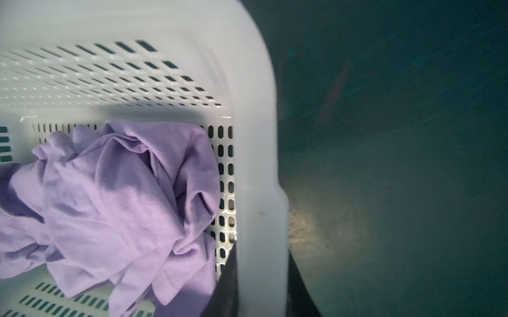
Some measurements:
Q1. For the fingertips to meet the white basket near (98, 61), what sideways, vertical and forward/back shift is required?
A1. Left by 7.3 cm, up by 8.4 cm and forward by 3.1 cm

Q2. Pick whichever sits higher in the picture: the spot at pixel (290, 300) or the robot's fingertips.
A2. The robot's fingertips

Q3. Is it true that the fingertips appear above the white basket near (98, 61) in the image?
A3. No

